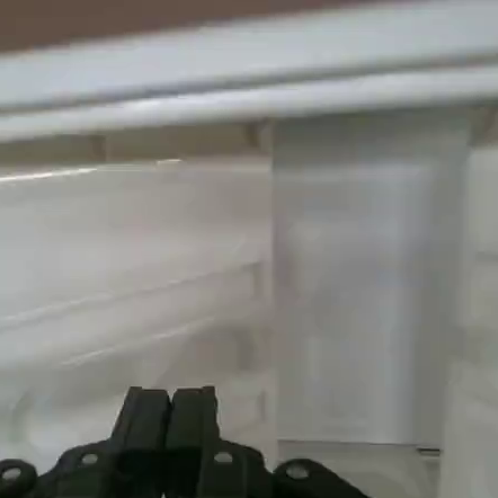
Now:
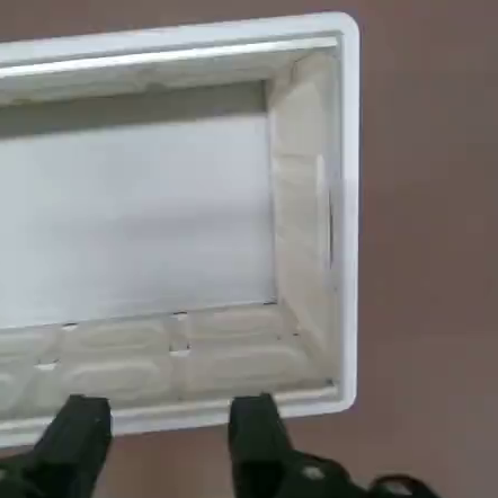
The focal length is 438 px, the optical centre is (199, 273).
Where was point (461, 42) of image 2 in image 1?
out of view
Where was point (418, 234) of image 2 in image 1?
out of view
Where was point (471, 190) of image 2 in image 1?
out of view
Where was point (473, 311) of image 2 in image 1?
out of view
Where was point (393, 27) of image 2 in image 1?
out of view
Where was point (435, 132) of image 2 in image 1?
out of view
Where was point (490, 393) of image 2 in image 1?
out of view
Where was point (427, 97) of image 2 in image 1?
out of view
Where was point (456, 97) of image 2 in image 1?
out of view
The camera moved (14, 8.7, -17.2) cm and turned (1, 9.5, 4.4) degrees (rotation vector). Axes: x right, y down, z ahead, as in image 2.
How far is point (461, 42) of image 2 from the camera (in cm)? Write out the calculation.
Same point in image 1: out of view, so can't triangulate
Estimated depth ≈ 38.2 cm
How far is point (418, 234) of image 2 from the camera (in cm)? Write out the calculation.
Same point in image 1: out of view, so can't triangulate
Estimated depth ≈ 43.4 cm
